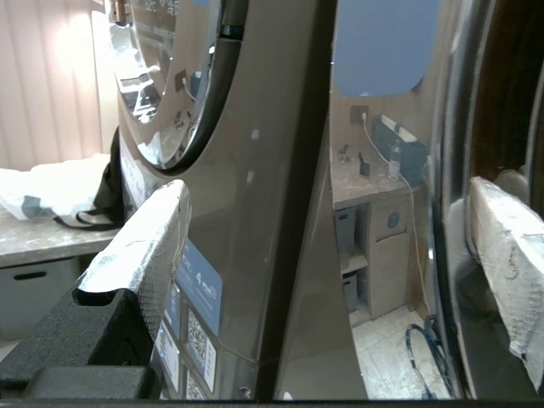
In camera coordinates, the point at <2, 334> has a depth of 1112 millimeters.
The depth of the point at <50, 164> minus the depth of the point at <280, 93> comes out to 935 millimeters.
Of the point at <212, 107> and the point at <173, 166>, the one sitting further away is the point at <173, 166>.
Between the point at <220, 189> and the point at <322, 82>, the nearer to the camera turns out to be the point at <322, 82>.
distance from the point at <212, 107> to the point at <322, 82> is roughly 118 millimeters
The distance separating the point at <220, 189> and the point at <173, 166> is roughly 104 millimeters.
